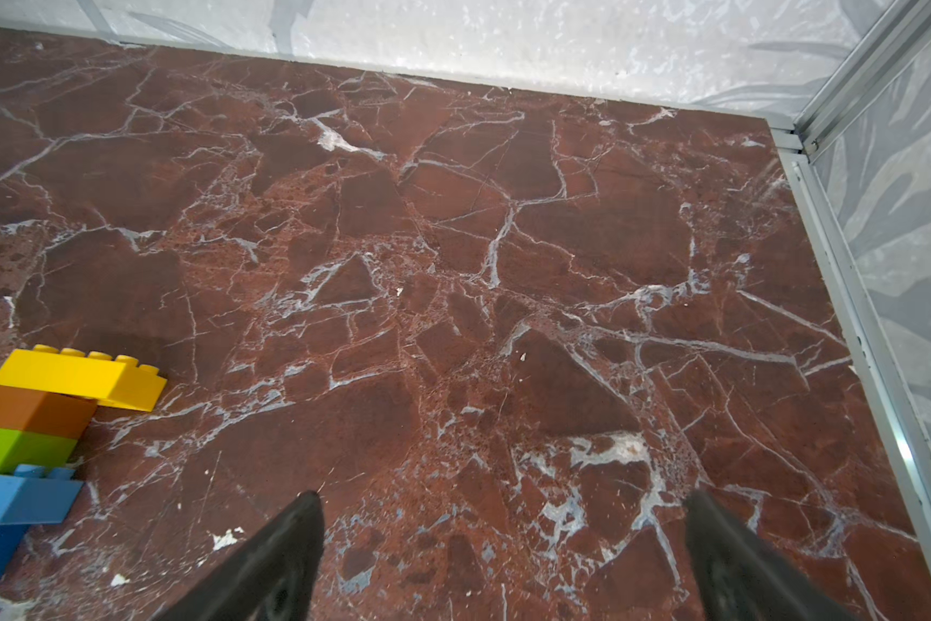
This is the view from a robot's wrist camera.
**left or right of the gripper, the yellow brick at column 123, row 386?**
It's left for the yellow brick at column 123, row 386.

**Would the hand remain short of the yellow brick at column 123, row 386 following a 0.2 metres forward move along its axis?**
nope

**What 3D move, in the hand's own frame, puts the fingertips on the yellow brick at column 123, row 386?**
It's 0.216 metres left, 0.045 metres down and 0.099 metres forward in the gripper's frame.

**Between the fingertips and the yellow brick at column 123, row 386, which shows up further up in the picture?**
In the picture, the yellow brick at column 123, row 386 appears further up.

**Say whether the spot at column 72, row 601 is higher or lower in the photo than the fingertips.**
In the photo, the spot at column 72, row 601 appears lower than the fingertips.

